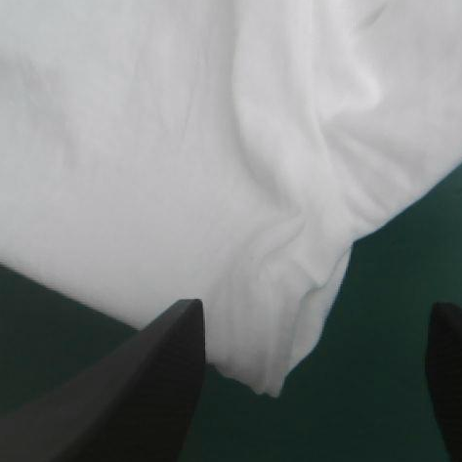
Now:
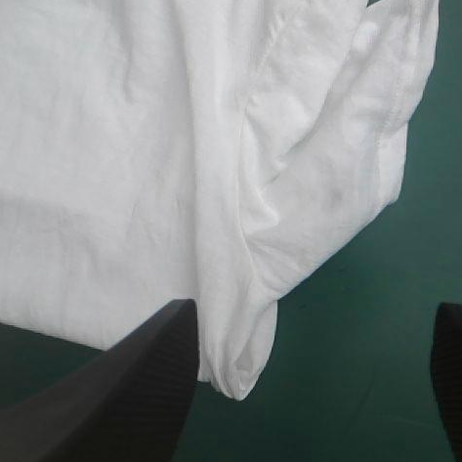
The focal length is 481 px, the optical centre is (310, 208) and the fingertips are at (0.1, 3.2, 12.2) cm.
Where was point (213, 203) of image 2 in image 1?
[270, 54]
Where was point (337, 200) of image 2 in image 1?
out of view
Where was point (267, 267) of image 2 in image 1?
[355, 178]
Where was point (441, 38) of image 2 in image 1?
out of view
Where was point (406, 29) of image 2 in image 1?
out of view
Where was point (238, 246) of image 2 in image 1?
[309, 138]
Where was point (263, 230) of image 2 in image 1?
[352, 112]
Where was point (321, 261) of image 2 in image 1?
[448, 171]
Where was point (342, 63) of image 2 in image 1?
out of view
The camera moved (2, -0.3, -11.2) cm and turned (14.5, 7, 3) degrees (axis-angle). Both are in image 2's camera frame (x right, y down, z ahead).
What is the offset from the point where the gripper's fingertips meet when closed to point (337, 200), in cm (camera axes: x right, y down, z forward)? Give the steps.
In image 1: out of view, so can't triangulate
Depth ≈ 26.5 cm
Right of the camera = (x − centre x) × depth / focal length = (337 − 310) × 26.5 / 481 = 1.5 cm
Down from the camera = (y − centre y) × depth / focal length = (200 − 208) × 26.5 / 481 = -0.4 cm
Offset = (right, down, depth) − fingertips = (1.5, -0.4, 26.5) − (0.1, 3.2, 12.2) = (1.4, -3.6, 14.3) cm
Would closing now pinch that exact spot? no
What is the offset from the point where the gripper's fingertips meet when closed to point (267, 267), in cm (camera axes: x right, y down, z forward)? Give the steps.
In image 1: (355, 178)
Lens distortion: small
With the camera's turn undone = (355, 178) rotated by (-14.5, -7, -3) degrees = (298, 300)
Shift in y = 300 − 267 = 33 px
Pixels from centre = 300 − 208 = 92 px
Depth = (focal length × move down − pixels from centre × move ahead) / shift = (481 × (-0.3) − 92 × (-11.2)) / 33 = (-144.3 − (-1030.4)) / 33 = 886.1 / 33 = 26.9 cm
Right of the camera = (x − centre x) × depth / focal length = (267 − 310) × 26.9 / 481 = -2.4 cm
Down from the camera = (y − centre y) × depth / focal length = (267 − 208) × 26.9 / 481 = 3.3 cm
Offset = (right, down, depth) − fingertips = (-2.4, 3.3, 26.9) − (0.1, 3.2, 12.2) = (-2.5, 0.1, 14.7) cm
Would closing now pinch that exact spot? no
